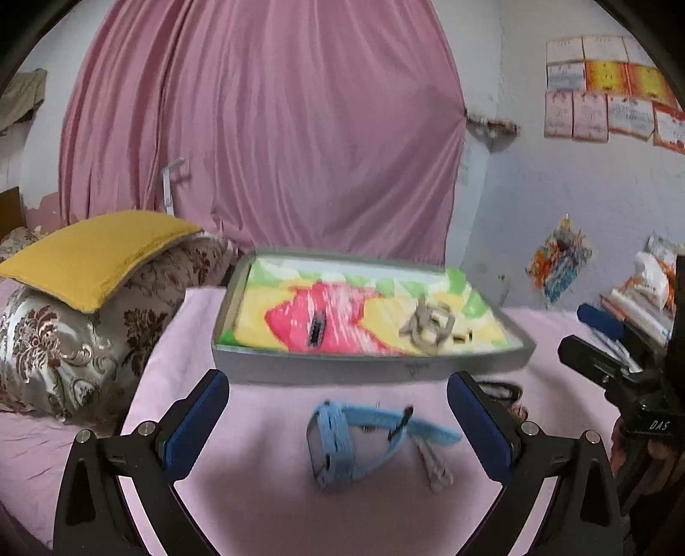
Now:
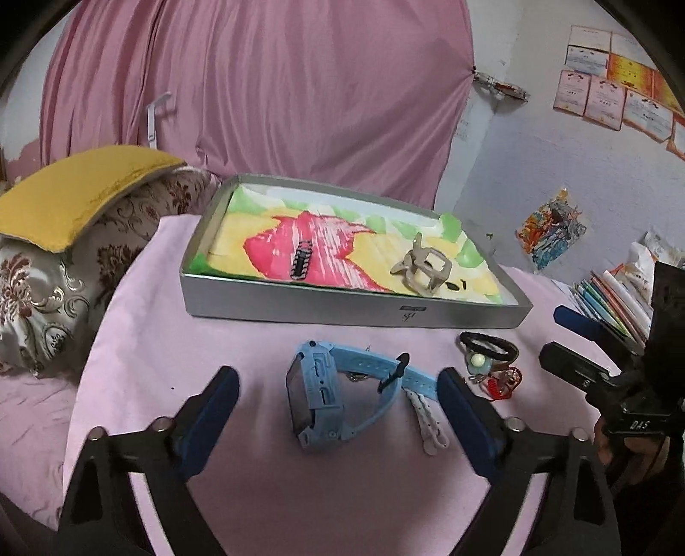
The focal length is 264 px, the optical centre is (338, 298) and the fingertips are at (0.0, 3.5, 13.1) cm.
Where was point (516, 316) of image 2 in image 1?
[521, 358]
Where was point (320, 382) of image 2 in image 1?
[333, 433]
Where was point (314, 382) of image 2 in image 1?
[328, 433]
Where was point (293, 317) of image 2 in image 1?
[311, 381]
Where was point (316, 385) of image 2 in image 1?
[330, 435]
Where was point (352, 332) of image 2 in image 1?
[364, 392]
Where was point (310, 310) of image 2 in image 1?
[326, 374]
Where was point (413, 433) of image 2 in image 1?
[420, 474]
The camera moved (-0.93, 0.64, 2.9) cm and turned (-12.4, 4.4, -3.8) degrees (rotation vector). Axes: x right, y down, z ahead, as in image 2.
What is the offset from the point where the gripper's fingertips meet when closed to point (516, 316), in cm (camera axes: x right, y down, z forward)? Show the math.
Match in image 1: (521, 358)
Lens distortion: too large to triangulate
Depth ~ 24.1 cm
Right of the camera ~ 19.5 cm
Down from the camera ~ 2.0 cm
From the fingertips = (right, down, depth) - fingertips = (19.5, 2.0, 24.1) - (0.0, 3.5, 13.1) = (19.5, -1.5, 11.0) cm
Would closing now pinch that exact spot? no
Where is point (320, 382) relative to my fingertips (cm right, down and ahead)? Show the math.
Match in image 1: (333, 433)
Lens distortion: too large to triangulate
Depth ~ 11.5 cm
Right of the camera = (x - centre x) * depth / focal length = (320 - 338) * 11.5 / 264 = -0.8 cm
Down from the camera = (y - centre y) * depth / focal length = (382 - 298) * 11.5 / 264 = 3.7 cm
From the fingertips = (right, down, depth) - fingertips = (-0.8, 3.7, 11.5) - (0.0, 3.5, 13.1) = (-0.8, 0.2, -1.6) cm
Would closing now pinch that exact spot? yes
